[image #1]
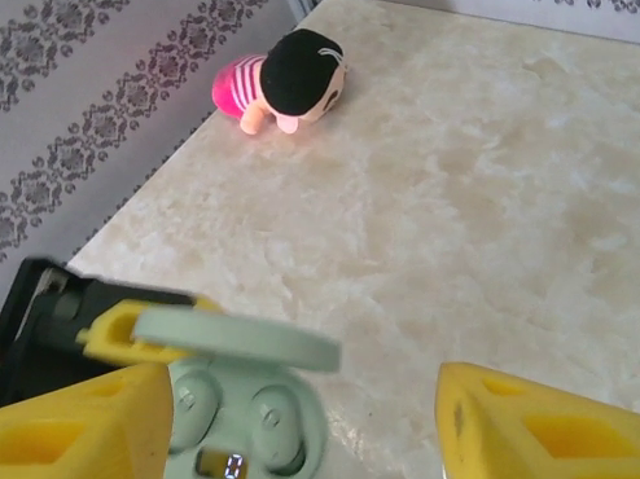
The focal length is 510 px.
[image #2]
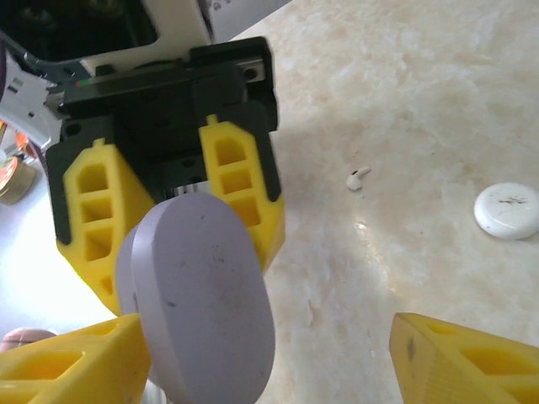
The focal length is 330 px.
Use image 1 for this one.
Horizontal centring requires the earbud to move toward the right.
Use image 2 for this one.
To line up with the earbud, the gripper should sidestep right.
